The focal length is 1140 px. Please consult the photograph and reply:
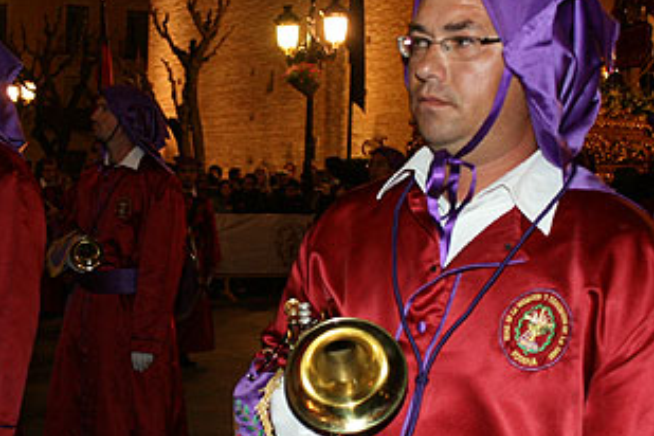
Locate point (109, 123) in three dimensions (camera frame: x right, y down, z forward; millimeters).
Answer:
(-1158, -501, 5980)

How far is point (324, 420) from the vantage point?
1.96 meters

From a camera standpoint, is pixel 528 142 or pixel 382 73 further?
pixel 382 73

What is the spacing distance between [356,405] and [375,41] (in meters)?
27.9

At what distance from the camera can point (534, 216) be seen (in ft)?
7.18

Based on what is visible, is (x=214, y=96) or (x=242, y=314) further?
(x=214, y=96)

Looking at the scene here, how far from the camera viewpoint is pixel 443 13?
2276 mm

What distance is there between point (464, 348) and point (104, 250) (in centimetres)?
395

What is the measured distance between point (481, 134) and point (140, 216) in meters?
3.76

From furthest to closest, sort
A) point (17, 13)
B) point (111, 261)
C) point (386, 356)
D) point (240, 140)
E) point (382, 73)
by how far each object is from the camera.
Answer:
point (17, 13) → point (240, 140) → point (382, 73) → point (111, 261) → point (386, 356)

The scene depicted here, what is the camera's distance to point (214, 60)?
1516 inches

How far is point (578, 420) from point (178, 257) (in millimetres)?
3809

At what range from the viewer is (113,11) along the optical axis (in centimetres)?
5518

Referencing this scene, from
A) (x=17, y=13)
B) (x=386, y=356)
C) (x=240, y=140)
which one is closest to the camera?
(x=386, y=356)

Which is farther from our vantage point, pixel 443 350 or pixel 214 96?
pixel 214 96

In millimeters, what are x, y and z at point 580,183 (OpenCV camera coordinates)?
(502, -70, 2279)

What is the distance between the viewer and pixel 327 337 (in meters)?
1.97

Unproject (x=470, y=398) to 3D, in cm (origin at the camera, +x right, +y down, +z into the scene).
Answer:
(26, 33, 212)

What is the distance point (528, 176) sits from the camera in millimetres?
2264

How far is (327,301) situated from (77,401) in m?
3.79

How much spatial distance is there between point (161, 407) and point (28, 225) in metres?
2.28

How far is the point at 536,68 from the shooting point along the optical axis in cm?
222

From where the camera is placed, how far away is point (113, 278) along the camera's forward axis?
578 cm
